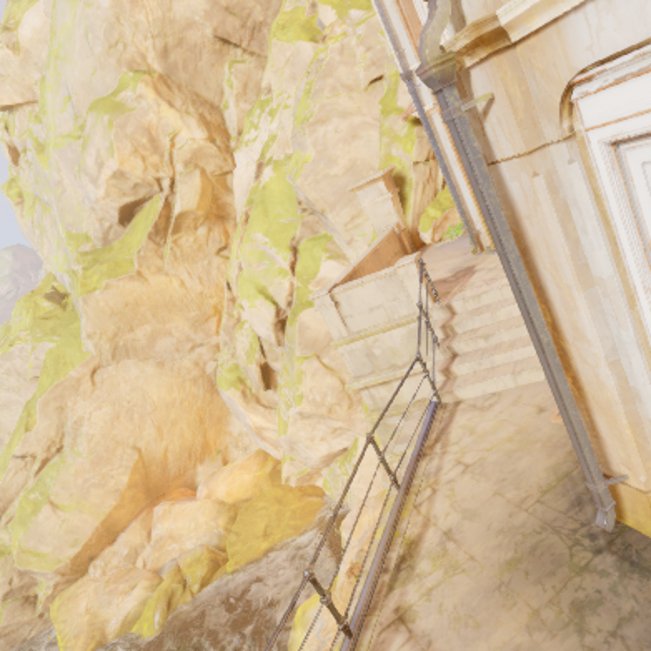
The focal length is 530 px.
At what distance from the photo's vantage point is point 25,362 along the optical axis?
25.6m

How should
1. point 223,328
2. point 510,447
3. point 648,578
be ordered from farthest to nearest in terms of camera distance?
point 223,328 > point 510,447 > point 648,578

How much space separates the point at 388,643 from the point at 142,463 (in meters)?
22.0

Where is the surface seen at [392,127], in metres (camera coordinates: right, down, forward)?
(2.20, -6.30, 16.86)

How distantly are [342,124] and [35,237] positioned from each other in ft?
66.8

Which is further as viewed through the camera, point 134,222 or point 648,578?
point 134,222

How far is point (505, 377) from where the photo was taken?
27.7 feet

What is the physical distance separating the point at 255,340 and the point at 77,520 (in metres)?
10.9

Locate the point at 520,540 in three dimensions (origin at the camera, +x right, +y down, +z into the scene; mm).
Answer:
(2128, 2335, 5546)

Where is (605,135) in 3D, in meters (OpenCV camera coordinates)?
(1.88, -1.27, 3.37)

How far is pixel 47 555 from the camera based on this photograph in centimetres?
2389

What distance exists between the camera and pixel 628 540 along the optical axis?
4.85 m

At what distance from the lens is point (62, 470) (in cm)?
2449

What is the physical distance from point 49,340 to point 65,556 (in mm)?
9198

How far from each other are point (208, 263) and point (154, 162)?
14.7 ft

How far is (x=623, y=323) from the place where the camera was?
3.99 m

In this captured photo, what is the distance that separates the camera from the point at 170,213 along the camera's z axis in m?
22.8

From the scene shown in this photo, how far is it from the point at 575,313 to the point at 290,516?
20834 mm

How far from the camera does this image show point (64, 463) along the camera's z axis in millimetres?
24585

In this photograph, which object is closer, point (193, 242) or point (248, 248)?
point (248, 248)

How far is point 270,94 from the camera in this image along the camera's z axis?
69.6 feet

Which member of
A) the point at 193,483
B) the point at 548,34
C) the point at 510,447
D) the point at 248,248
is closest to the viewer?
the point at 548,34

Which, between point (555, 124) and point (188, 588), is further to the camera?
point (188, 588)
